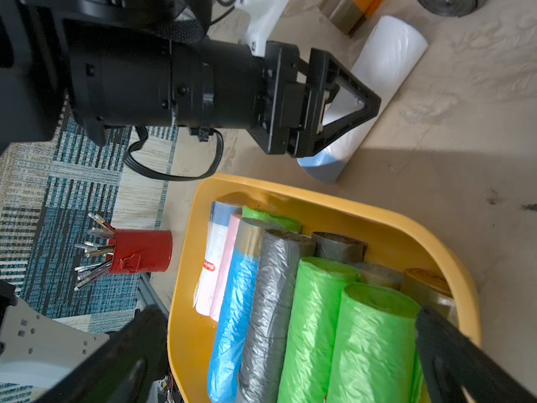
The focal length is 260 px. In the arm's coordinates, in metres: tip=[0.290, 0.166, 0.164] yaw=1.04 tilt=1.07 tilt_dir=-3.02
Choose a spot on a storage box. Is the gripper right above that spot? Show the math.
Storage box: pixel (323, 201)
Where the gripper would land: (398, 297)
Offset right in the picture ~ -0.047 m
Offset up in the picture ~ 0.058 m
Picture right, in the arm's axes = (cos(yaw), sin(yaw)) = (cos(1.04), sin(1.04)) = (0.506, 0.862)
Picture up, in the arm's axes = (-sin(yaw), cos(yaw)) = (-0.862, 0.506)
Move = offset right * picture right + offset up * picture up = -0.047 * (0.506, 0.862) + 0.058 * (-0.862, 0.506) = (-0.074, -0.011) m
Target = tip + move = (0.290, 0.166) + (-0.074, -0.011) = (0.216, 0.155) m
Length of the move = sqrt((-0.074)**2 + (-0.011)**2) = 0.075 m
Lined up (within 0.02 m)? 0.075 >= 0.02, so no
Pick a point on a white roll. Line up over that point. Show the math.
White roll: pixel (383, 61)
Where the gripper would land: (398, 297)
Offset right in the picture ~ -0.004 m
Offset up in the picture ~ 0.171 m
Picture right, in the arm's axes = (cos(yaw), sin(yaw)) = (cos(1.04), sin(1.04)) = (0.506, 0.862)
Picture up, in the arm's axes = (-sin(yaw), cos(yaw)) = (-0.862, 0.506)
Move = offset right * picture right + offset up * picture up = -0.004 * (0.506, 0.862) + 0.171 * (-0.862, 0.506) = (-0.149, 0.083) m
Target = tip + move = (0.290, 0.166) + (-0.149, 0.083) = (0.141, 0.249) m
Length of the move = sqrt((-0.149)**2 + 0.083**2) = 0.171 m
Lined up to begin with (within 0.02 m)? 0.171 >= 0.02, so no
